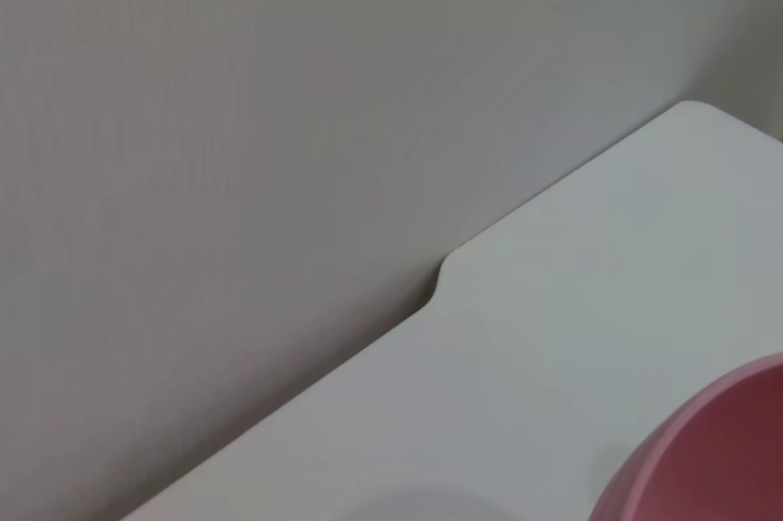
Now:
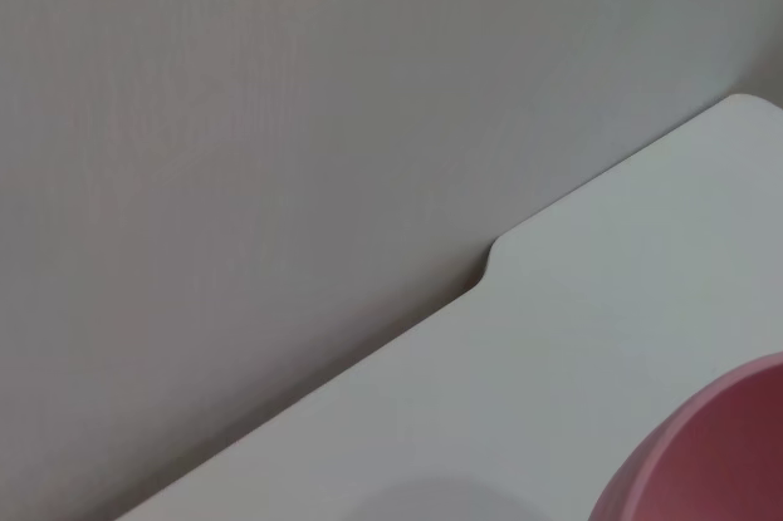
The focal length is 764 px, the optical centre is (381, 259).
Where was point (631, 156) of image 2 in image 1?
[580, 167]
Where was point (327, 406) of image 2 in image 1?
[271, 437]
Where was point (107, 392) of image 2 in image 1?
[32, 438]
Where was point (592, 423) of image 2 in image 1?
[541, 444]
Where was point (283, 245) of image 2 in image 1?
[215, 278]
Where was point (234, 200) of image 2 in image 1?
[157, 236]
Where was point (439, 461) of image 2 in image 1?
[385, 490]
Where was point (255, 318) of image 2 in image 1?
[191, 352]
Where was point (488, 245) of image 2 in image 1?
[437, 264]
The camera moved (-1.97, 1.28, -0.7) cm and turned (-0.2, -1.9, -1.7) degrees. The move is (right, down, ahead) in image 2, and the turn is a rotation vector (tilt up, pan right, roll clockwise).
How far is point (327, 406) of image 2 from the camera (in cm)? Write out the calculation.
Same point in image 1: (271, 437)
Lens distortion: small
With the camera's turn undone = (271, 437) rotated by (0.2, 1.9, 1.7) degrees = (292, 430)
Shift in x = 292 - 327 = -35 px
Pixels from centre = 292 - 381 = -89 px
Depth = (focal length * move right - pixels from centre * move ahead) / shift = (764 * (-1.97) - (-89) * (-0.7)) / (-35) = (-1505.08 - 62.3) / (-35) = -1567.38 / (-35) = 44.8 cm
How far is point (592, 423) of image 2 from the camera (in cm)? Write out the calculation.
Same point in image 1: (541, 444)
Lens distortion: small
With the camera's turn undone = (541, 444) rotated by (0.2, 1.9, 1.7) degrees = (562, 448)
Shift in x = 562 - 592 = -30 px
Pixels from centre = 562 - 381 = 181 px
Depth = (focal length * move right - pixels from centre * move ahead) / shift = (764 * (-1.97) - 181 * (-0.7)) / (-30) = (-1505.08 - (-126.7)) / (-30) = -1378.38 / (-30) = 45.9 cm
